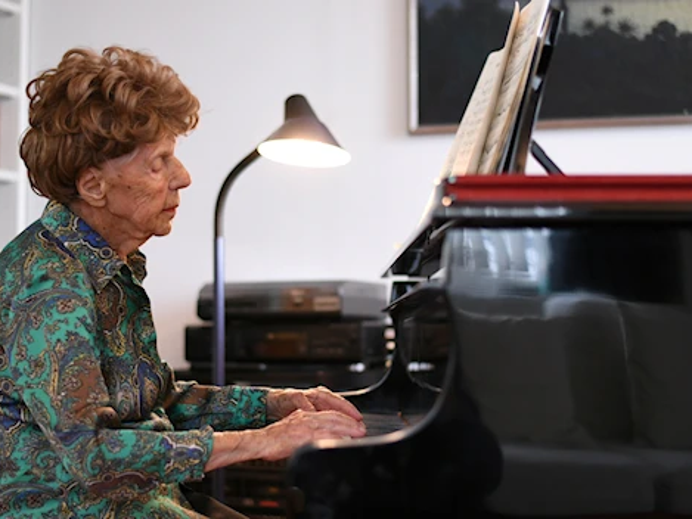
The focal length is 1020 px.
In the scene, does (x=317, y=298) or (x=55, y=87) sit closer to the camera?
(x=55, y=87)

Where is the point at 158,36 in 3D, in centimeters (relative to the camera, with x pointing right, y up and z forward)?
(-73, 88, 399)

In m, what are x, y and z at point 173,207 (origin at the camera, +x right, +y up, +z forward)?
(-0.30, 0.09, 1.75)

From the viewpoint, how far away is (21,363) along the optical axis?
1411 millimetres

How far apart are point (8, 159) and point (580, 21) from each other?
2.21 meters

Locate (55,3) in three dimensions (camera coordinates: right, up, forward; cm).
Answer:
(-118, 104, 414)

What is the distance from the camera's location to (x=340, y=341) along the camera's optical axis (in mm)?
3271

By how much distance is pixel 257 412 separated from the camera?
76.7 inches

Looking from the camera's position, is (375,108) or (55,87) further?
(375,108)

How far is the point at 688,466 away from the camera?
1.16 metres

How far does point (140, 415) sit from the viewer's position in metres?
1.65

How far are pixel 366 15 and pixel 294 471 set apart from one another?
9.50 ft

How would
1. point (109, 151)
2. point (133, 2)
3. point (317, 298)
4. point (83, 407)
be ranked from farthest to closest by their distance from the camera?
point (133, 2)
point (317, 298)
point (109, 151)
point (83, 407)

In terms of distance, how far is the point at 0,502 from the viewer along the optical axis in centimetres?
150

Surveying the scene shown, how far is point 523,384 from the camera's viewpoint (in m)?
1.16

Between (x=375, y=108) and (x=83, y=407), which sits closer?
(x=83, y=407)

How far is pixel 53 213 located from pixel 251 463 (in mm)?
1832

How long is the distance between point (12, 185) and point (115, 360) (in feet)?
8.38

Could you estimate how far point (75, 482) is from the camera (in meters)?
1.49

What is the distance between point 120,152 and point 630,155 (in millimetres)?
2300

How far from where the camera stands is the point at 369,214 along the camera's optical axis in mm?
3721

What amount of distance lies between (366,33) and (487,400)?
2.80m

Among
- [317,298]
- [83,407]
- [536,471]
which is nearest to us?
[536,471]
